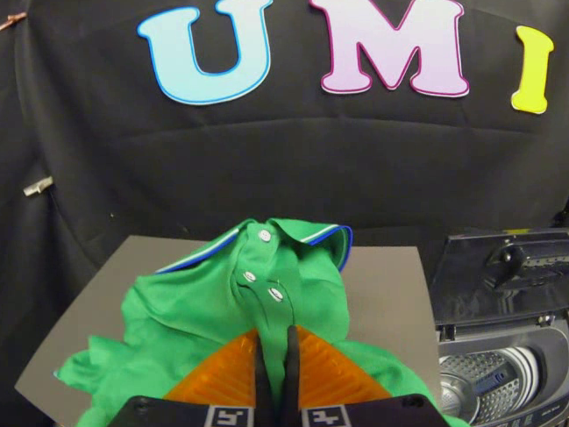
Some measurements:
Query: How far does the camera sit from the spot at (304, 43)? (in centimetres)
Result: 56.2 centimetres.
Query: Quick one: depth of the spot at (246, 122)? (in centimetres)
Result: 69.8 centimetres.
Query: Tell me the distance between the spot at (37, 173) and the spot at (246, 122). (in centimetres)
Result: 75.7 centimetres.
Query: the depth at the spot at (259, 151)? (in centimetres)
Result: 74.5 centimetres.
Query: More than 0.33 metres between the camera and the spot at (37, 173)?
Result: Yep.
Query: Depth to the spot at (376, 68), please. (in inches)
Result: 22.8 inches.
